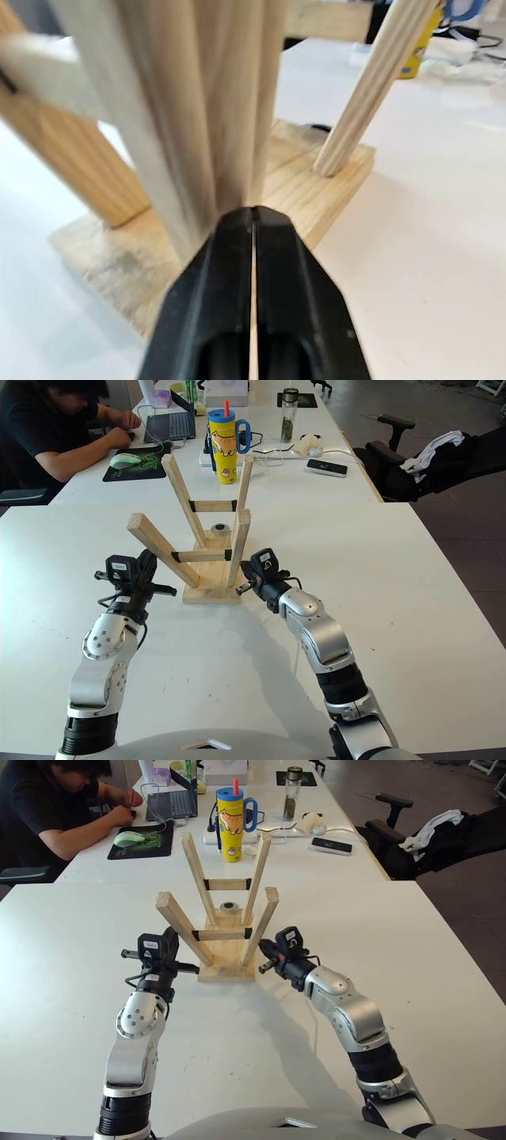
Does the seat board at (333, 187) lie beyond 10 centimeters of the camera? Yes.
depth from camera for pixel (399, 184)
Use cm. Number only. 25.9
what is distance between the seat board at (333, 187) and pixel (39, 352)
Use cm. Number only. 21.9
